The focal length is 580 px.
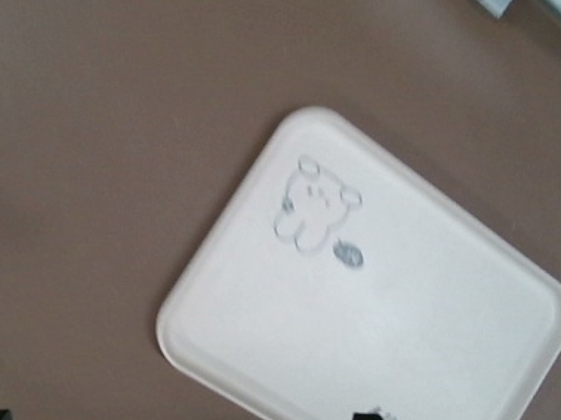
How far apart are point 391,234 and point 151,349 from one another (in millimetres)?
203

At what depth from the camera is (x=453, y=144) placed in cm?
47.1

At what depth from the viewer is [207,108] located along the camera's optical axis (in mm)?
412

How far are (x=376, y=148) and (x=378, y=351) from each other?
0.518ft

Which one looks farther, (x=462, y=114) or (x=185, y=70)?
(x=462, y=114)

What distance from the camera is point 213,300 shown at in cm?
41.3

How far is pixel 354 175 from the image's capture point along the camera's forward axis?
0.444 metres

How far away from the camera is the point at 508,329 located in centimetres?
49.3

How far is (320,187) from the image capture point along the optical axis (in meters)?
0.436

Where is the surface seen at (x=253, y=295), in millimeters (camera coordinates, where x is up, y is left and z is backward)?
(-63, 20, -423)

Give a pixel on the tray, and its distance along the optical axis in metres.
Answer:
[376, 312], 0.455 metres

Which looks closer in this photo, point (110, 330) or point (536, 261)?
point (110, 330)

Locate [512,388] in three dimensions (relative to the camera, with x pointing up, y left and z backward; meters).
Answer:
(-0.150, -0.193, -0.496)

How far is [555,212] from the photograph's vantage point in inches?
19.78

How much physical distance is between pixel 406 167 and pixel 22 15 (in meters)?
0.299

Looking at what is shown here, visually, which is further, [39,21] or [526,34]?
[526,34]

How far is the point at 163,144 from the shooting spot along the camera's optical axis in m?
0.403

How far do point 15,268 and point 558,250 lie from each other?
43.3 centimetres
